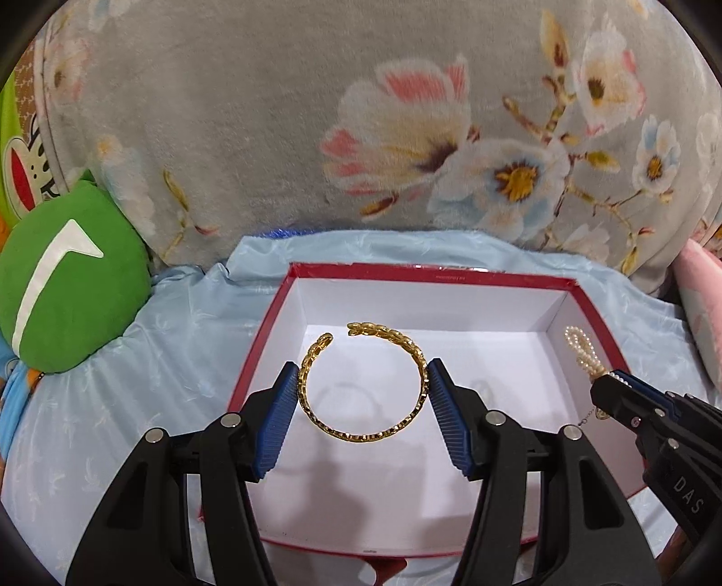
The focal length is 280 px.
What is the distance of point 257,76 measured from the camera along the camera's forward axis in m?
0.219

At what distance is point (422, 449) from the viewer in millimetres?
215

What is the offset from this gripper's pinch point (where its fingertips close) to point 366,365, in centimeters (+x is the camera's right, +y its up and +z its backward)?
(0.6, -4.3, -15.8)

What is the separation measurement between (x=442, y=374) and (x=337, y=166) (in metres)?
0.290

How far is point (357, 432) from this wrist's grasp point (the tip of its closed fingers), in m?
0.134

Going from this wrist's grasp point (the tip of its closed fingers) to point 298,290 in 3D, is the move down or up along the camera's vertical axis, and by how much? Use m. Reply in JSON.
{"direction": "up", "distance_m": 0.037}

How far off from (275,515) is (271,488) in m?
0.026

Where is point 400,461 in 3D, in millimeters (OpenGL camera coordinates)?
(34, -147, -207)

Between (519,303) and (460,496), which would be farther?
(519,303)

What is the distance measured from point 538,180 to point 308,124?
313 millimetres

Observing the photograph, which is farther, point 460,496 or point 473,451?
point 460,496

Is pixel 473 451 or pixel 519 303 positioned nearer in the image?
pixel 473 451

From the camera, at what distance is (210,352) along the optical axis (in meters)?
0.285

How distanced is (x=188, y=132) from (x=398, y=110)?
256 mm

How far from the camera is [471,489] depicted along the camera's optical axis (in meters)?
0.180

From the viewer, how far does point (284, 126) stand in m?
0.272

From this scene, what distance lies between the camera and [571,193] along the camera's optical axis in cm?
31.6

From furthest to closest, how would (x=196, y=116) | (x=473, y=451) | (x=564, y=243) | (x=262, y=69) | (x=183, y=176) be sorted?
(x=564, y=243)
(x=183, y=176)
(x=196, y=116)
(x=262, y=69)
(x=473, y=451)

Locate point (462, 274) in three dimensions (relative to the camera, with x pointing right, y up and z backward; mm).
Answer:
(102, 18, -267)

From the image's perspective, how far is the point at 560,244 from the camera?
1.291ft

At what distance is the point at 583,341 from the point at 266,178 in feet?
1.214

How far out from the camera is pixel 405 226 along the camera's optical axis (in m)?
0.388

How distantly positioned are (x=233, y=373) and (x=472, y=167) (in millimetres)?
378

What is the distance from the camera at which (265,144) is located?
0.943 feet

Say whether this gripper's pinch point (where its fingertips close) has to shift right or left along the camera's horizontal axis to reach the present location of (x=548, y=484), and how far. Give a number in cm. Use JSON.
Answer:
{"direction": "right", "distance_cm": 5.3}

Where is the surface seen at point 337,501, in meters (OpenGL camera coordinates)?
(-0.019, -0.170, -0.180)

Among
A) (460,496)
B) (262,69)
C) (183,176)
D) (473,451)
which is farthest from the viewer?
(183,176)
